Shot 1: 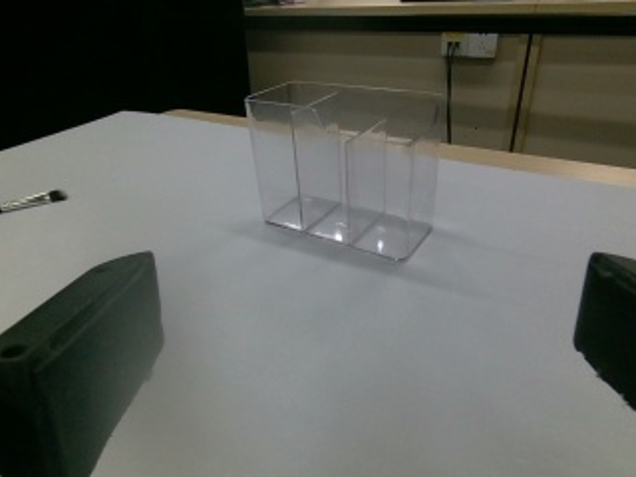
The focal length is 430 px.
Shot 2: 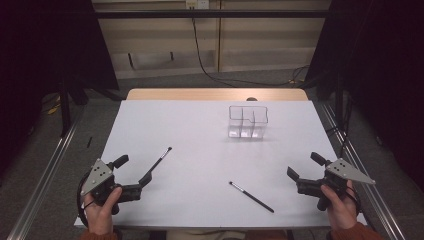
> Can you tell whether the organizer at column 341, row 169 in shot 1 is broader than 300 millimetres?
No.
